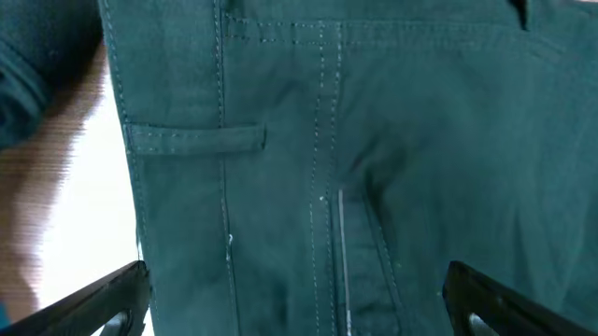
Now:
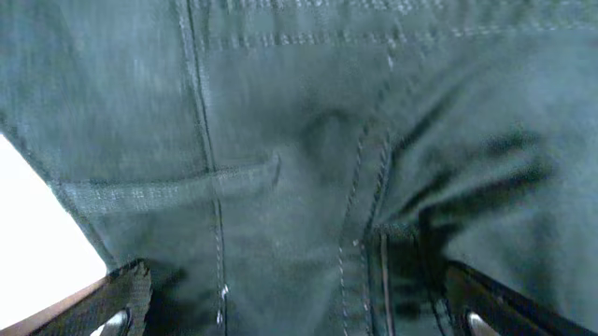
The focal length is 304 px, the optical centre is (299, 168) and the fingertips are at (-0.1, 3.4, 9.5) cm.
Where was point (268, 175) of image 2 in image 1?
[259, 137]
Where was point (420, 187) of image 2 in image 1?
[360, 150]
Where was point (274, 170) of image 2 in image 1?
[262, 133]
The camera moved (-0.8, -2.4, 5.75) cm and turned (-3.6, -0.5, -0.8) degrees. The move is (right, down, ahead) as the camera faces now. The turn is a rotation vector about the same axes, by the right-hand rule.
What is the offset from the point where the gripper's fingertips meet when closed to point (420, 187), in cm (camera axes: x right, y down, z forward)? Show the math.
In image 1: (360, 150)
Lens distortion: small
With the camera's turn undone = (360, 150) rotated by (3.6, 0.5, 0.8) degrees = (363, 132)
Shift in x = 363 - 420 = -57 px
Pixels from centre = 363 - 299 = 64 px
Depth = (focal length × move right - pixels from centre × move ahead) / shift = (304 × (-0.8) - 64 × 5.75) / (-57) = (-243.2 - 368) / (-57) = -611.2 / (-57) = 10.7 cm
Right of the camera = (x - centre x) × depth / focal length = (420 - 299) × 10.7 / 304 = 4.3 cm
Down from the camera = (y - centre y) × depth / focal length = (187 - 168) × 10.7 / 304 = 0.7 cm
From the fingertips = (right, down, depth) - fingertips = (4.3, 0.7, 10.7) - (-0.1, 3.4, 9.5) = (4.4, -2.7, 1.2) cm
Between the fingers? no
